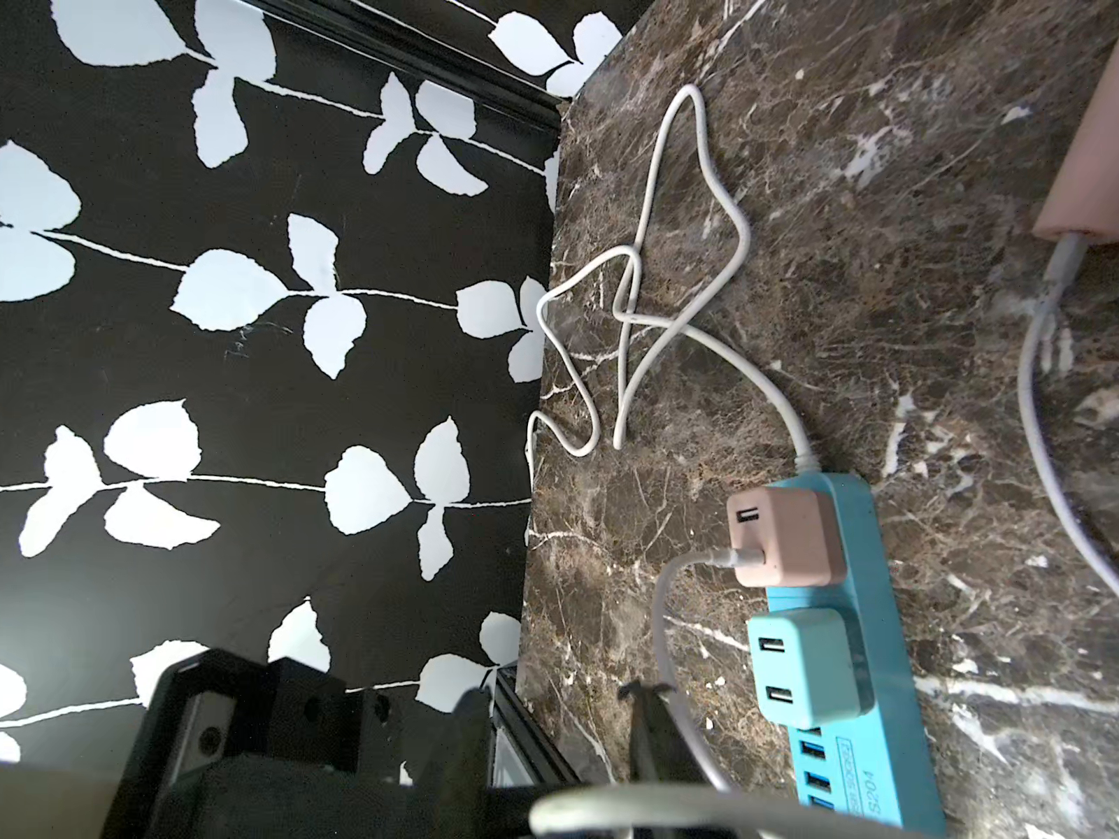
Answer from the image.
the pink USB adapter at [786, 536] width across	4.9 centimeters
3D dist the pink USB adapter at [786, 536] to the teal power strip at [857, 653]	6.1 centimeters
